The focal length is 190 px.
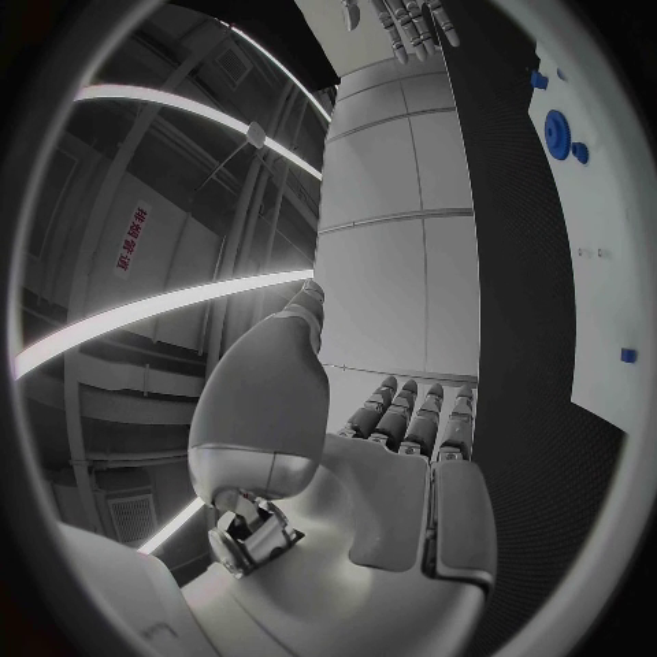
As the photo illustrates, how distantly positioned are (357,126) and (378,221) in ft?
3.247

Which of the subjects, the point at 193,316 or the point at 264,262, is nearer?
the point at 193,316

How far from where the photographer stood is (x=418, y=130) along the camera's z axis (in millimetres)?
1053

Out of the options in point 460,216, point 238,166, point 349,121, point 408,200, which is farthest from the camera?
point 238,166

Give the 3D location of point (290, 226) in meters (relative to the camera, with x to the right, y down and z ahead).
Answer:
(-0.723, -1.447, 3.060)

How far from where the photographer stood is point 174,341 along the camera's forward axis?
1.501m

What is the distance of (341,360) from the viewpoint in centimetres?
117.5

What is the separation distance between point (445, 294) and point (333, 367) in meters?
0.765

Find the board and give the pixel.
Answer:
[602,273]

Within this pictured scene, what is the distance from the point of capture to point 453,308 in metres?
0.868

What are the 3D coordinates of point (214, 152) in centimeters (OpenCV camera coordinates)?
(-157.9, -189.3, 177.7)

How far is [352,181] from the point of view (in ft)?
4.319

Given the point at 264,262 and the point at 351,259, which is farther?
the point at 264,262

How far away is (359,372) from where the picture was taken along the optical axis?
1.103 meters

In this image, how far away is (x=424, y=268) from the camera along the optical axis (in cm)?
97.4

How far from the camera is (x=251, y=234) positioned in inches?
79.47

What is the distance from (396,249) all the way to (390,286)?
0.198 m

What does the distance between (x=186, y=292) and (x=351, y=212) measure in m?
1.245
